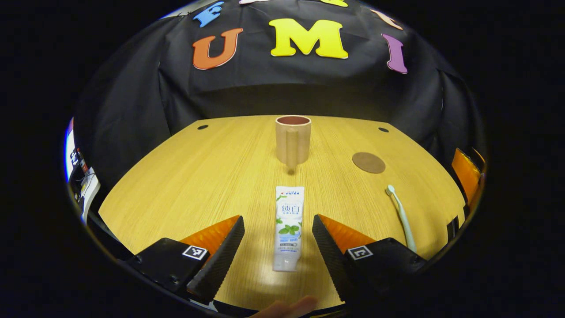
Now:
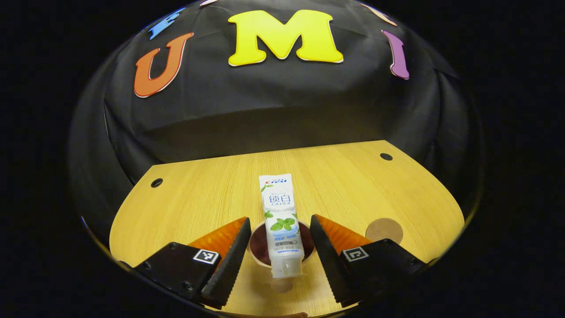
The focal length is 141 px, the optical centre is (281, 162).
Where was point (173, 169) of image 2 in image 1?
[217, 121]
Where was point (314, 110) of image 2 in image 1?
[327, 89]
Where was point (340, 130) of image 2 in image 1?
[346, 105]
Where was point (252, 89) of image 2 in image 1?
[286, 71]
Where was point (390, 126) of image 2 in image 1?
[392, 111]
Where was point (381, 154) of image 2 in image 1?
[379, 128]
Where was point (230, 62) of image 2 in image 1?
[272, 53]
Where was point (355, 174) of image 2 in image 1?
[351, 130]
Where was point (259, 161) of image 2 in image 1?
hidden
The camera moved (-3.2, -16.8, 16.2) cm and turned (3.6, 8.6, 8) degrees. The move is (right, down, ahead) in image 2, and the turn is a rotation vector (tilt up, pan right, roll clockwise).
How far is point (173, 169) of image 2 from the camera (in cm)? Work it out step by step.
In image 1: (217, 121)
Lens distortion: too large to triangulate
Depth ≈ 40.4 cm
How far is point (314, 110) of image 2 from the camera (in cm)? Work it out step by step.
In image 1: (327, 89)
Lens distortion: too large to triangulate
Depth ≈ 40.0 cm
